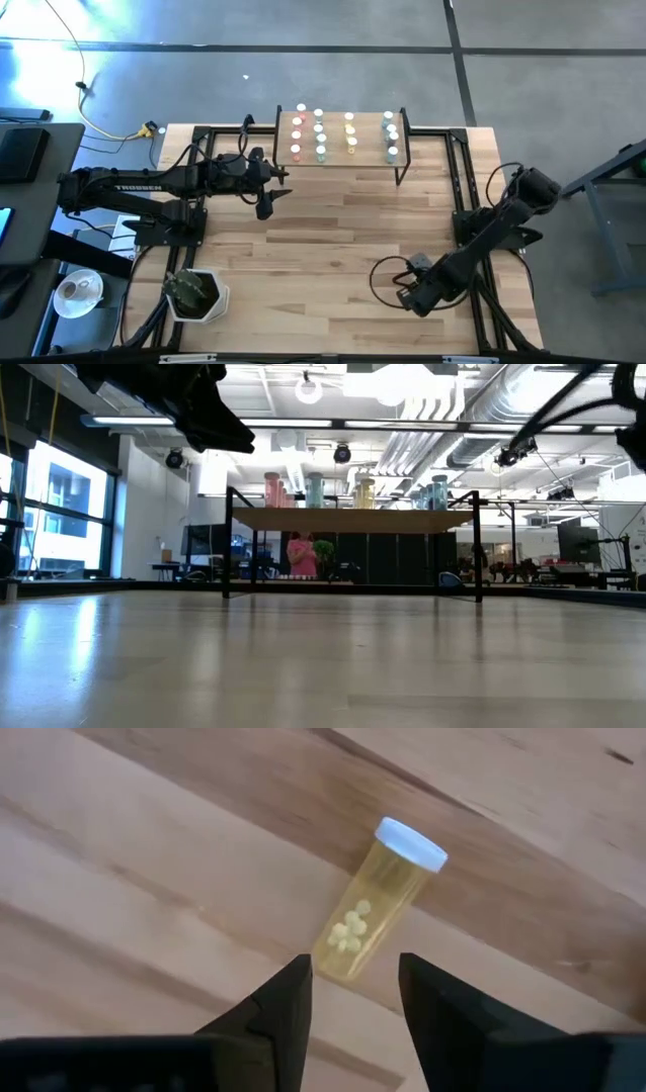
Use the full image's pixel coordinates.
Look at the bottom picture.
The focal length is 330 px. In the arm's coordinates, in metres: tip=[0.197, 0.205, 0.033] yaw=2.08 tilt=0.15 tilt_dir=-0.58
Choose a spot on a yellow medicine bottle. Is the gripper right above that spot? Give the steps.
Yellow medicine bottle: at (379, 900)
Going straight down, the gripper lands at: (364, 915)
Gap right in the picture ≈ 0.006 m
Gap up in the picture ≈ 0.008 m
Picture right, in the arm's axes = (cos(yaw), sin(yaw)) = (cos(2.08), sin(2.08)) = (-0.487, 0.873)
Picture up, in the arm's axes = (-sin(yaw), cos(yaw)) = (-0.873, -0.487)
Move = gap right * picture right + gap up * picture up = 0.006 * (-0.487, 0.873) + 0.008 * (-0.873, -0.487) = (-0.010, 0.001) m
Target = tip + move = (0.197, 0.205) + (-0.010, 0.001) = (0.187, 0.206) m
Length of the move = sqrt((-0.010)^2 + 0.001^2) = 0.010 m
Lined up (within 0.02 m)? 0.010 < 0.02, so yes
